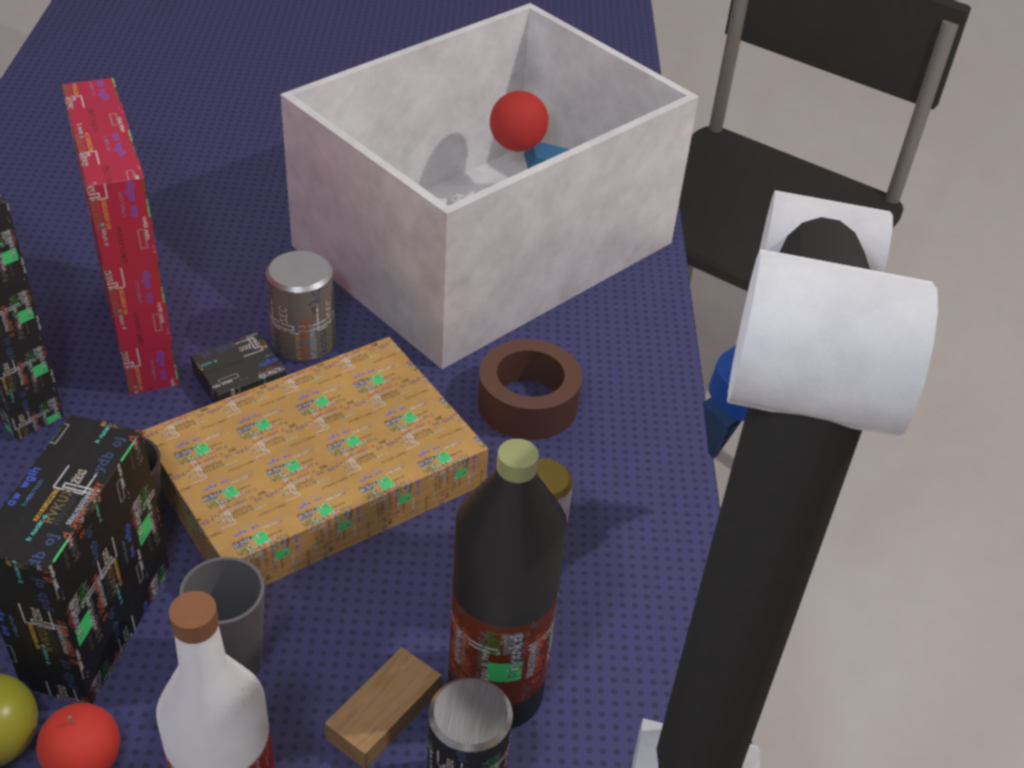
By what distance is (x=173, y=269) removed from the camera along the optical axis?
1526mm

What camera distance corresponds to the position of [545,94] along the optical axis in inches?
66.05

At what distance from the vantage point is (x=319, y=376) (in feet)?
4.331

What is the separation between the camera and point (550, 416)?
1.329 metres

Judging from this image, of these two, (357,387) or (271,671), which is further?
(357,387)

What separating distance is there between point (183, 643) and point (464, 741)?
24.9 centimetres

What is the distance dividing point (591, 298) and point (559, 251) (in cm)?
10.3

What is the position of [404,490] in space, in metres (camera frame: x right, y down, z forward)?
(-0.107, 0.106, 1.219)

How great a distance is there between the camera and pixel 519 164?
1.742 meters

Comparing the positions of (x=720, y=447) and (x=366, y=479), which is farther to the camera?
(x=366, y=479)

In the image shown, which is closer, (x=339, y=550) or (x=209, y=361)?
(x=339, y=550)

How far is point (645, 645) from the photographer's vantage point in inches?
45.65

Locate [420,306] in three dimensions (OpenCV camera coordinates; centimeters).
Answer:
(-10.5, -8.9, 139.7)

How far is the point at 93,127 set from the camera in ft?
4.083

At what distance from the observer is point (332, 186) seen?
56.25 inches

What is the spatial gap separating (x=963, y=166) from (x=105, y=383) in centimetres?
260.0

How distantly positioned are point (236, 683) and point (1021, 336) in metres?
2.364
